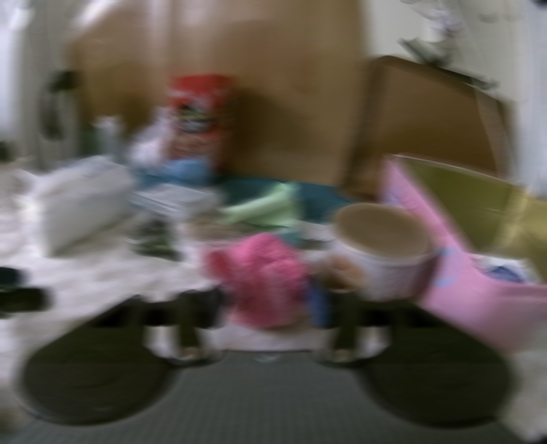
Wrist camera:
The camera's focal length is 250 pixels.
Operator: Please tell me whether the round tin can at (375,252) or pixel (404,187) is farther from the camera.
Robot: pixel (404,187)
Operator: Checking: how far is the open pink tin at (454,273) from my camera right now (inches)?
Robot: 5.1
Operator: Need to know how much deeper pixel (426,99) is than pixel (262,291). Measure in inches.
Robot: 9.3
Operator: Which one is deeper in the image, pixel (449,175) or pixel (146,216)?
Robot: pixel (449,175)
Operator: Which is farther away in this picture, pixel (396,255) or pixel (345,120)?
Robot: pixel (345,120)
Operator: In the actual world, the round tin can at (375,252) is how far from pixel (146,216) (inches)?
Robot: 8.8
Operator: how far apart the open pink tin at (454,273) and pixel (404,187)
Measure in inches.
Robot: 5.8
